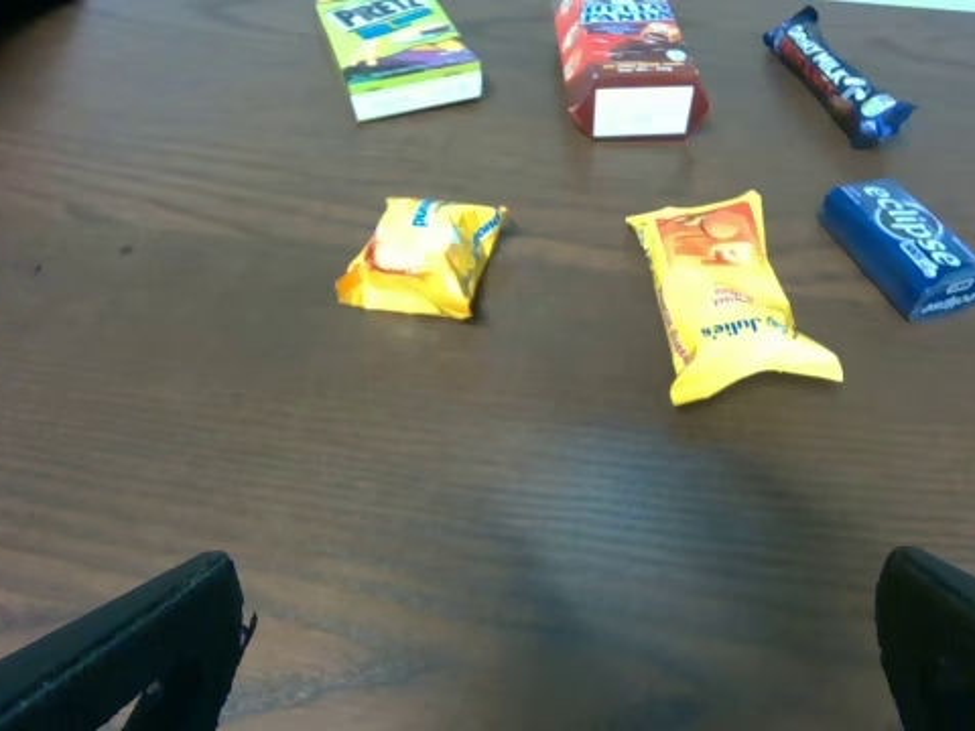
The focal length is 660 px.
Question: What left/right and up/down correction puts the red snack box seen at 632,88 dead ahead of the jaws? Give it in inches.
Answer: right by 1.7; up by 2.3

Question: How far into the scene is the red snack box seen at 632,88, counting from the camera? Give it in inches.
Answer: 14.1

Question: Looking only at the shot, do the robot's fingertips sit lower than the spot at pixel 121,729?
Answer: no

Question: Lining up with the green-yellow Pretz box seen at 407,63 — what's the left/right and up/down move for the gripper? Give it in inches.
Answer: left by 3.3; up by 2.8

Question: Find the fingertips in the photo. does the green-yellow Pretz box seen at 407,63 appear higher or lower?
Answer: higher

